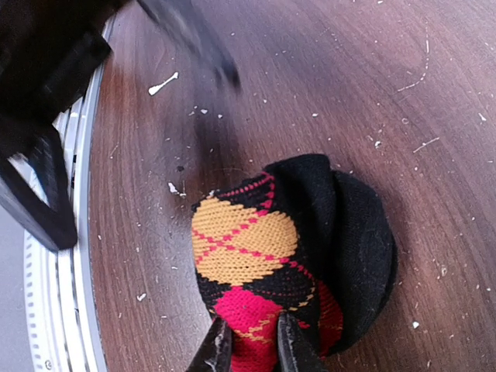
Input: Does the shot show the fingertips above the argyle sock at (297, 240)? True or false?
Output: False.
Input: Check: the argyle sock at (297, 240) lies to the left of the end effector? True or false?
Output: False.
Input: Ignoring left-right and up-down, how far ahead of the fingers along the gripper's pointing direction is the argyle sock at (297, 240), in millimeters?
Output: 8
